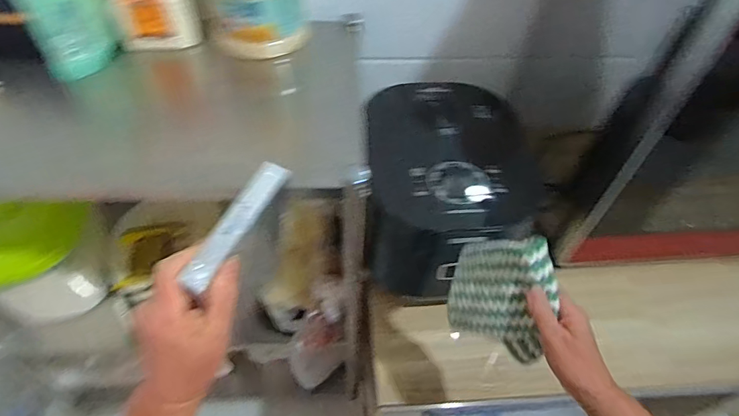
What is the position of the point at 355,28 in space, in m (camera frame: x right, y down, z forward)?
(-0.025, -0.308, 0.769)

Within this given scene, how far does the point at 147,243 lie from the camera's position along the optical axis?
99.8 centimetres

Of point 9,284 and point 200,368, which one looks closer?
point 200,368

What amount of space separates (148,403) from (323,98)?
0.597 metres

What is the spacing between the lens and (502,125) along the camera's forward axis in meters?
0.824

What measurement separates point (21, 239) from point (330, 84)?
62.8cm

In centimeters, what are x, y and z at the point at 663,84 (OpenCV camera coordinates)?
(36.3, -15.3, 55.3)

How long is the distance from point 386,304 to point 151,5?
0.592m

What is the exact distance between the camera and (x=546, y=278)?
0.432 metres

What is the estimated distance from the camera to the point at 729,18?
459 millimetres

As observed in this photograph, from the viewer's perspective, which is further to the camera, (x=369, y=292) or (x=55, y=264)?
(x=55, y=264)

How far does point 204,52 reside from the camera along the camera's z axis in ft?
2.431

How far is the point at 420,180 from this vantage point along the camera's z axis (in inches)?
24.26

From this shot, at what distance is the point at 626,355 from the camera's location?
95.8 centimetres

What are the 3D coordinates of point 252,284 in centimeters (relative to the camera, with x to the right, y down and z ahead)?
(-24.5, 16.1, 93.8)

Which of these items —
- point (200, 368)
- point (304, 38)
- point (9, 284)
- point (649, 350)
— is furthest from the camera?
point (649, 350)

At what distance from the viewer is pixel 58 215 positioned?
826 mm

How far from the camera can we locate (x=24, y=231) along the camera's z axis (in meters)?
0.810

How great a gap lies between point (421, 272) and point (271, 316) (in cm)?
37.0

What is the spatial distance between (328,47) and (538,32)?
386mm

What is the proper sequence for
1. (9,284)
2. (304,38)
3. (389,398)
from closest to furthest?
(389,398) < (304,38) < (9,284)

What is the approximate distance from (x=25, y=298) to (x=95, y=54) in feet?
1.736

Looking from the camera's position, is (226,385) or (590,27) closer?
(590,27)
